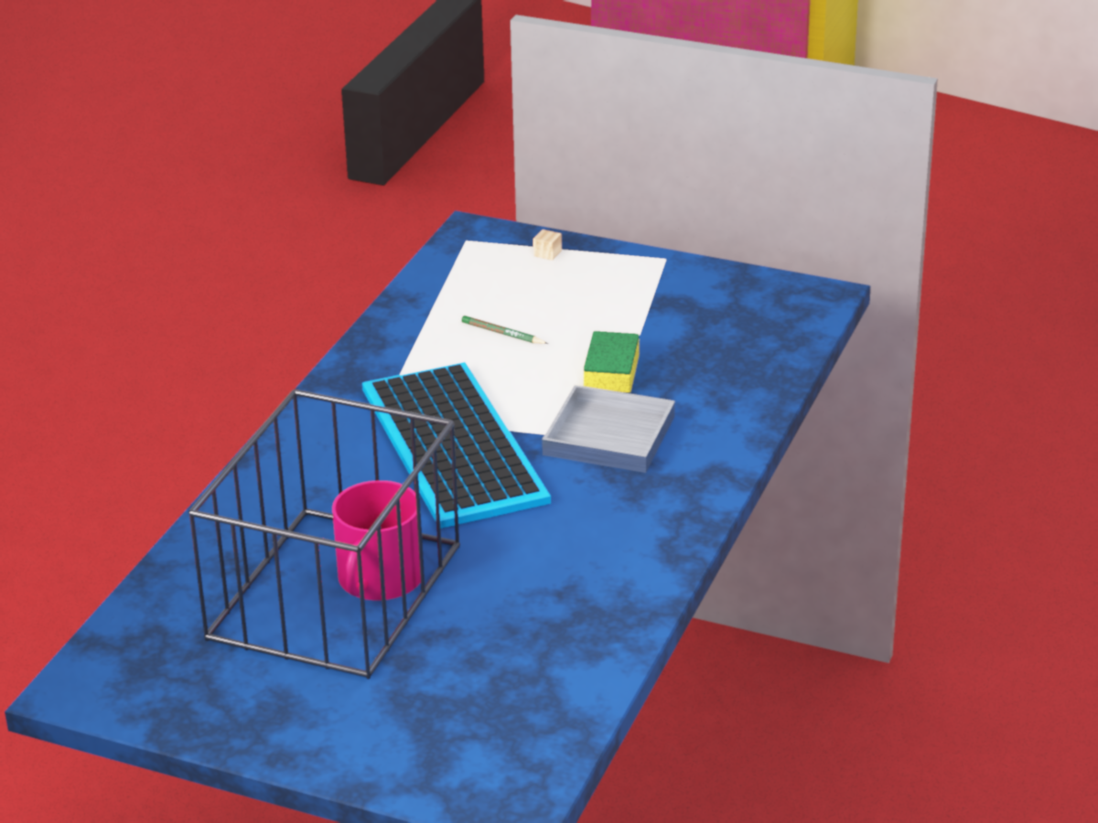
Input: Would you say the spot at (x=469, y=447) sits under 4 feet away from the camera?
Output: No
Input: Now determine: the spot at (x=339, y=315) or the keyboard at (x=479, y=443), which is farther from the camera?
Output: The spot at (x=339, y=315)
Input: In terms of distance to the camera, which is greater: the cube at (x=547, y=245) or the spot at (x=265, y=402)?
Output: The spot at (x=265, y=402)
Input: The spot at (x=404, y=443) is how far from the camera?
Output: 9 feet
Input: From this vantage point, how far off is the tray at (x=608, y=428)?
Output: 9 feet
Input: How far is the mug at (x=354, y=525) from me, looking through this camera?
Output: 8 feet
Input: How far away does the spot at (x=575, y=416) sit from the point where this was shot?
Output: 9 feet
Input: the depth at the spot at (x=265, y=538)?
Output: 8 feet
